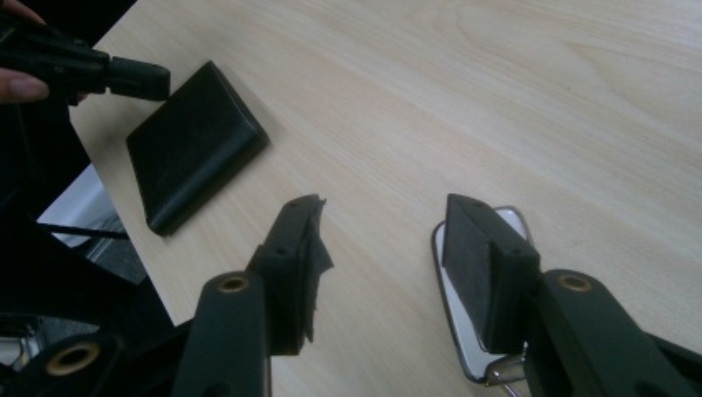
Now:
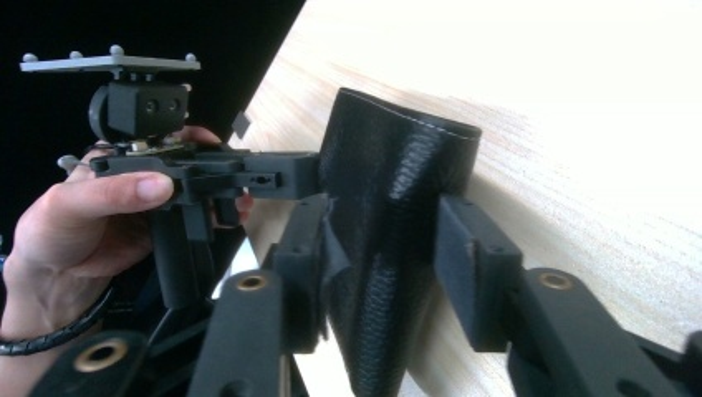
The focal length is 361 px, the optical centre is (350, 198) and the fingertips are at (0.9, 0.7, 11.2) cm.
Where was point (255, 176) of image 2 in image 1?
[121, 82]
